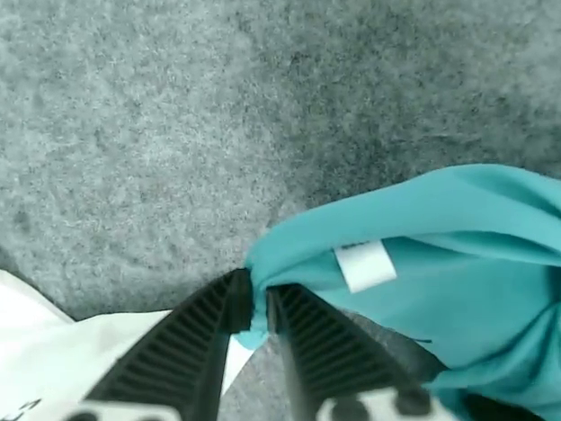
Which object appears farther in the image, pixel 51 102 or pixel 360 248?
pixel 51 102

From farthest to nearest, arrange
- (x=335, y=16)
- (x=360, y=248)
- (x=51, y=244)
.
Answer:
(x=51, y=244), (x=335, y=16), (x=360, y=248)

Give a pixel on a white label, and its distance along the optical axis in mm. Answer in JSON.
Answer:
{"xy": [365, 264], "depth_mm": 122}

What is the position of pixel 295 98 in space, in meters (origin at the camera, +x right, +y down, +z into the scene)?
(0.006, -0.048, 0.173)

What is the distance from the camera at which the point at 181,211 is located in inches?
7.28

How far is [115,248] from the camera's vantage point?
18.8cm

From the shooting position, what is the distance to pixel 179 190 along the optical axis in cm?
18.3

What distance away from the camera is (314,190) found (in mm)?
183

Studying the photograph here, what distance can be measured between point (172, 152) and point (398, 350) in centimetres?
14.2

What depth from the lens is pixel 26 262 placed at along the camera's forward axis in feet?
0.622

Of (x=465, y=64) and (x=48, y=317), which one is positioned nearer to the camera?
(x=465, y=64)

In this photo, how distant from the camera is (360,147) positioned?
0.179 metres

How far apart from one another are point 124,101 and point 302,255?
0.107 m

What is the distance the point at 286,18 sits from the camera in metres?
0.166

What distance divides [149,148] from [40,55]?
57 millimetres

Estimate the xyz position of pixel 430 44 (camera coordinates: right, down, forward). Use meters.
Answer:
(0.062, -0.068, 0.169)

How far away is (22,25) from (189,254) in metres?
0.117

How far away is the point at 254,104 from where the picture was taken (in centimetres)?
17.4
